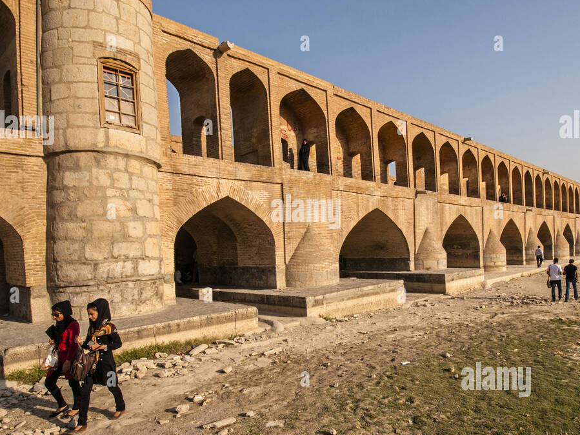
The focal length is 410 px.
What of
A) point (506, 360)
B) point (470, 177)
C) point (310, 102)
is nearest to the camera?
point (506, 360)

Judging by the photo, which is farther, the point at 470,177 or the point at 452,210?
the point at 470,177

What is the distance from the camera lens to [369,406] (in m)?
4.17

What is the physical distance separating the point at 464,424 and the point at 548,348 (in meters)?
3.85

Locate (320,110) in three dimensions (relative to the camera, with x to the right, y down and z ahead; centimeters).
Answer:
(108, -370, 1465)

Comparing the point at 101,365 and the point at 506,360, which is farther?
the point at 506,360

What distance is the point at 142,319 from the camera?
726 centimetres

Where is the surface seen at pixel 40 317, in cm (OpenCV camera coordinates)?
(-438, 177, 734)

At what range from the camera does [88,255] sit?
7.44 m

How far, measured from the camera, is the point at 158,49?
10.2 metres

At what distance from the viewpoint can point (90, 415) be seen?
4290 mm

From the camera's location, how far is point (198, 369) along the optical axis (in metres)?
5.94

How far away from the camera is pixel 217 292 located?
1167 cm

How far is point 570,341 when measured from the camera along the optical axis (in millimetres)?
6834

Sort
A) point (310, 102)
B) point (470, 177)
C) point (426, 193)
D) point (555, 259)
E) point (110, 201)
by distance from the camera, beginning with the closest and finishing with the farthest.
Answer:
1. point (110, 201)
2. point (555, 259)
3. point (310, 102)
4. point (426, 193)
5. point (470, 177)

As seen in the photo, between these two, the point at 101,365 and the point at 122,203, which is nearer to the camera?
the point at 101,365

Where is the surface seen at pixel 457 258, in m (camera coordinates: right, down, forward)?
(8.77, 2.16, 21.24)

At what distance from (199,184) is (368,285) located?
5375mm

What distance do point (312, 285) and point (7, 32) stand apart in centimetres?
890

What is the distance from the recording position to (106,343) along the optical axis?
4036mm

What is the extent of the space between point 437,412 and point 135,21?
8.87 m

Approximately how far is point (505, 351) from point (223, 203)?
25.5 feet

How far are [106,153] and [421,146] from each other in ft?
52.1
